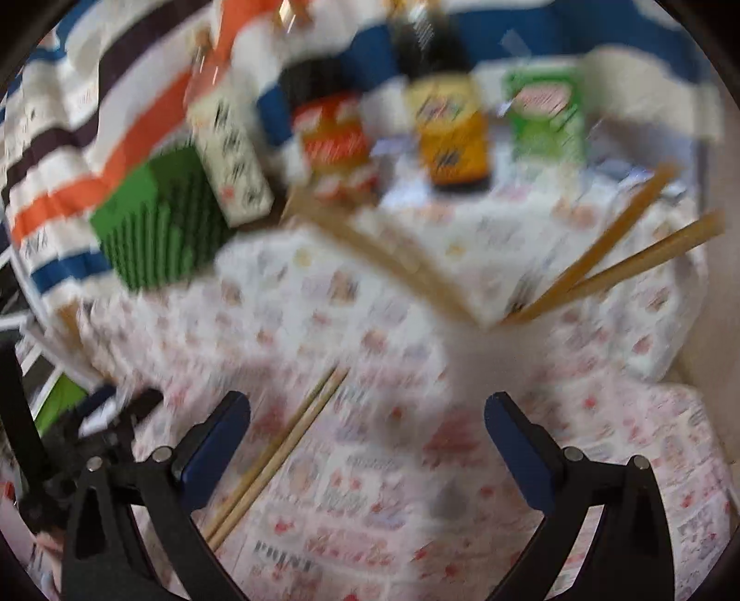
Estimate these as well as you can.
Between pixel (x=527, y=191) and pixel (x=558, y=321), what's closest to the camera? Pixel (x=527, y=191)
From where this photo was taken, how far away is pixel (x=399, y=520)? 16.1 centimetres
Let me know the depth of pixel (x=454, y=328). 27.8 centimetres
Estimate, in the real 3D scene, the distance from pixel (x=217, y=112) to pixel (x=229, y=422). 26.2 centimetres
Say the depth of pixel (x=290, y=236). 24.1 centimetres
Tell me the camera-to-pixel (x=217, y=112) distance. 18.6 centimetres
